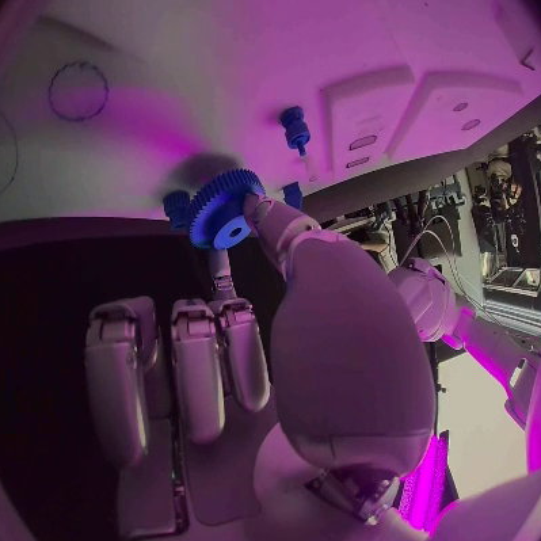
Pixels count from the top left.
From where the camera stands, is the spot at pixel x=368, y=232 or the spot at pixel x=221, y=166 closer?
Answer: spot at pixel x=221, y=166
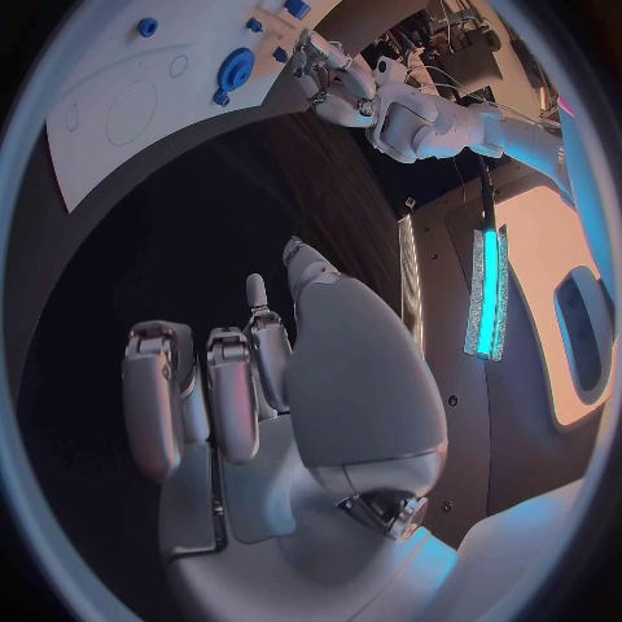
From where the camera stands, is the spot at pixel x=451, y=322 or the spot at pixel x=420, y=226 closer?
Answer: spot at pixel x=451, y=322
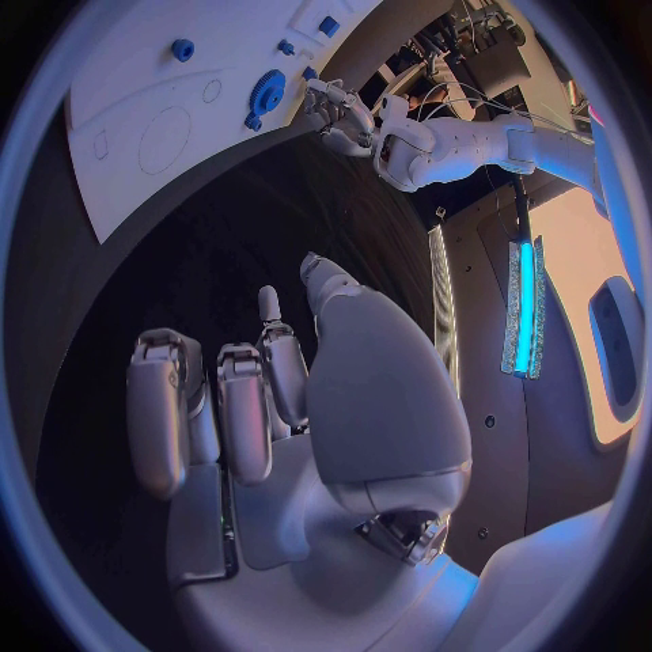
From where the camera stands, is the spot at pixel x=283, y=251 or the spot at pixel x=366, y=194 closer?
Answer: spot at pixel x=283, y=251
